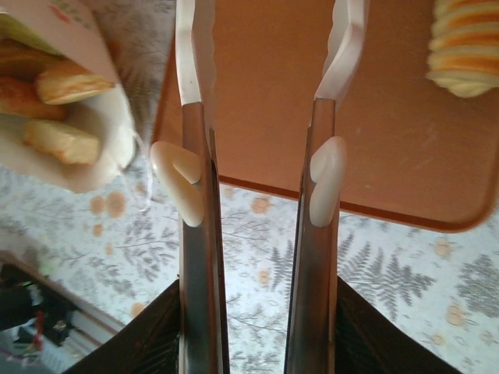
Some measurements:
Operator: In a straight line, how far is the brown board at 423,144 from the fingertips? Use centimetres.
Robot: Close to 24.9 centimetres.
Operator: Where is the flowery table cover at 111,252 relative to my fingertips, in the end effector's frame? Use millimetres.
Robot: Move the gripper 208 millimetres left, 212 millimetres down and 284 millimetres forward.
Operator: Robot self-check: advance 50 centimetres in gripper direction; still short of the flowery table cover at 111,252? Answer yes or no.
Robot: no
